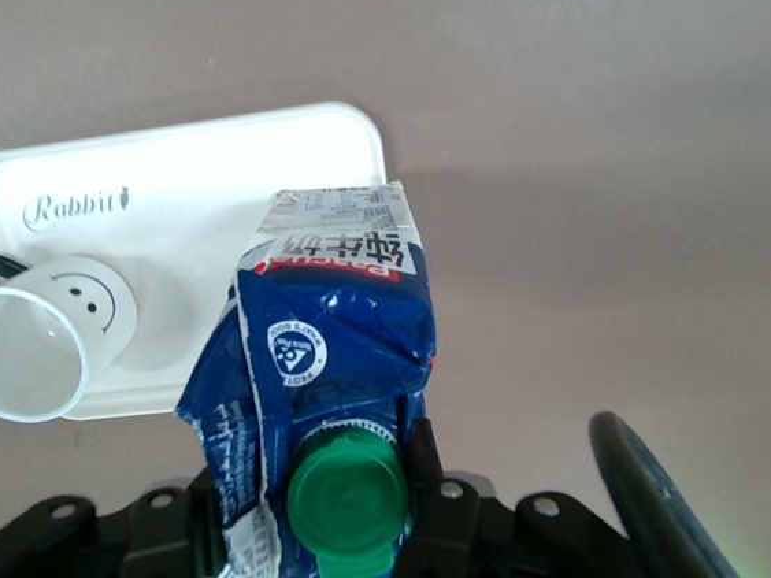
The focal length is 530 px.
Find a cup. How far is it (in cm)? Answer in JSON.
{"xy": [25, 344], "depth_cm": 39.8}
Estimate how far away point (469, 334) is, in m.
0.418
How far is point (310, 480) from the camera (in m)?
0.129
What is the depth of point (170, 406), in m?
0.440
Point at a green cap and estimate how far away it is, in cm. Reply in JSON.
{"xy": [347, 489], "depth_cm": 12.9}
